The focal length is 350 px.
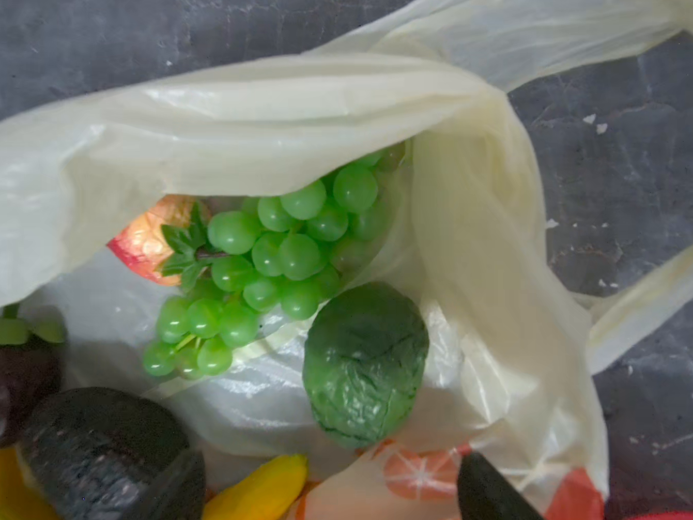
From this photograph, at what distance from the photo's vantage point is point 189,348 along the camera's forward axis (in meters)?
0.186

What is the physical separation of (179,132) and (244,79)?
2.0 cm

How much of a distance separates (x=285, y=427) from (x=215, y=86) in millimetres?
171

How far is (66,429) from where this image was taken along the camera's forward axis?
0.528 ft

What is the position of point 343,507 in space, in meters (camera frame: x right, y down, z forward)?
(-0.002, 0.105, 0.155)

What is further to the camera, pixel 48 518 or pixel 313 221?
pixel 48 518

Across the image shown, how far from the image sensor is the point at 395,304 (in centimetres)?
15.3

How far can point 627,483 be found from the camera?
0.180m

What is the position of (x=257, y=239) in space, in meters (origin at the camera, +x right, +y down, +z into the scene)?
(-0.042, -0.009, 0.159)

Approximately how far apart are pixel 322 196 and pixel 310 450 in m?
0.136

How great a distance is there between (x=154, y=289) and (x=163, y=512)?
0.531 ft

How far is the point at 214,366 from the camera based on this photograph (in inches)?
7.14

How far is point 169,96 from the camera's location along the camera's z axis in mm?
84

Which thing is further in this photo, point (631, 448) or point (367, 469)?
point (631, 448)

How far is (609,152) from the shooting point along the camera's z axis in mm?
186

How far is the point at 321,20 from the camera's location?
0.656 ft

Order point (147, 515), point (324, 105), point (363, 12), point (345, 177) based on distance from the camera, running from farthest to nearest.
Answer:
point (363, 12), point (345, 177), point (324, 105), point (147, 515)

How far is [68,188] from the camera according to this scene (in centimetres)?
8.7

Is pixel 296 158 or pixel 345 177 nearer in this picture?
pixel 296 158

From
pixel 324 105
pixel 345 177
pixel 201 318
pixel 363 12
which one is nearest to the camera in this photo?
pixel 324 105

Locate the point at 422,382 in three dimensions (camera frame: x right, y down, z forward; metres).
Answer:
(0.036, 0.056, 0.170)

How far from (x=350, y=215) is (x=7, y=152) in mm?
112

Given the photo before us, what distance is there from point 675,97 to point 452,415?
18.7 centimetres
